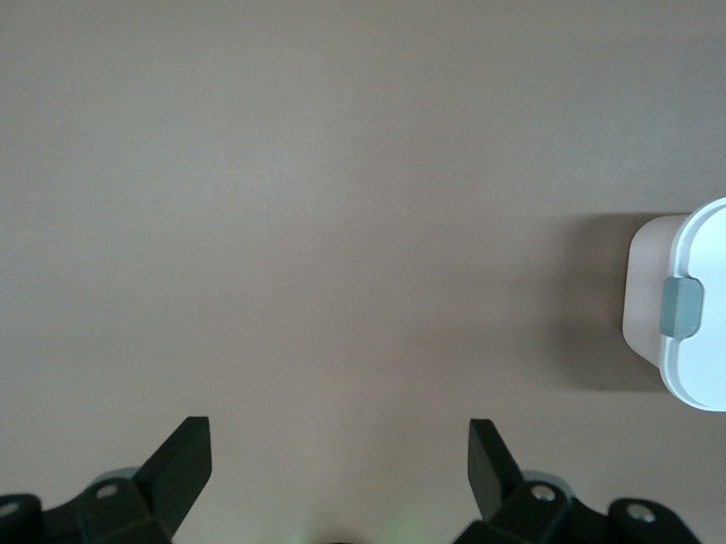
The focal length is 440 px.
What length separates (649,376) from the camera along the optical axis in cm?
63.2

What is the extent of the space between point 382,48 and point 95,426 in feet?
2.279

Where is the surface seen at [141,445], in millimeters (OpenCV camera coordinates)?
(-345, 259, 668)

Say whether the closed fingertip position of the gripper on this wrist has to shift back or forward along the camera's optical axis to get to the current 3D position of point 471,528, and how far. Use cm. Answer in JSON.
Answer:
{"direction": "back", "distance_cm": 7.8}

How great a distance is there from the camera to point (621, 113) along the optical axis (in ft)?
1.924

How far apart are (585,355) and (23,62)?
88.6cm

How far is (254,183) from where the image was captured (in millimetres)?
612

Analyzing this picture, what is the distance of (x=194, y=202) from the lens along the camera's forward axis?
61.8cm

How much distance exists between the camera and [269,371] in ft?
2.121

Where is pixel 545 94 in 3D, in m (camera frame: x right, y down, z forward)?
(0.239, -0.245, 0.586)

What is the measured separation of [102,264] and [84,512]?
62.7 cm

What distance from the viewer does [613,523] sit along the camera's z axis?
0.095 m

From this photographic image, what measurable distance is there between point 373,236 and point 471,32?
0.982 ft

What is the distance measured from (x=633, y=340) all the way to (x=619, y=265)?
4.12 inches

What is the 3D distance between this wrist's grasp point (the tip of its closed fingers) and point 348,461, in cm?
54.3

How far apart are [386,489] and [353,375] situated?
0.187m

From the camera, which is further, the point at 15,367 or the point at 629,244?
the point at 15,367

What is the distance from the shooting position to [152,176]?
24.19 inches

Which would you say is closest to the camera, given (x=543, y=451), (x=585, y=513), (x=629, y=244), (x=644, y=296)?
(x=585, y=513)

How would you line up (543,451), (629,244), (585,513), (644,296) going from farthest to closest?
(543,451)
(629,244)
(644,296)
(585,513)

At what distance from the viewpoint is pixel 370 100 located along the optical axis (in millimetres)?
593

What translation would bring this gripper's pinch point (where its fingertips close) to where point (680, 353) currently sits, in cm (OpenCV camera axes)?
(34.9, 2.0, 30.7)

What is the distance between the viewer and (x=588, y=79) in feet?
1.909

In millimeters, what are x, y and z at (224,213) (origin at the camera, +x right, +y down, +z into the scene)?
(-201, -89, 618)

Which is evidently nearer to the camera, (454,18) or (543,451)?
(454,18)

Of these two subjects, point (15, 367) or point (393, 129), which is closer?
point (393, 129)

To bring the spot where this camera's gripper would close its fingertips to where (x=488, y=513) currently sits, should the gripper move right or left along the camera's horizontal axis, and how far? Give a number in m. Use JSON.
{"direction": "right", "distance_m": 0.043}
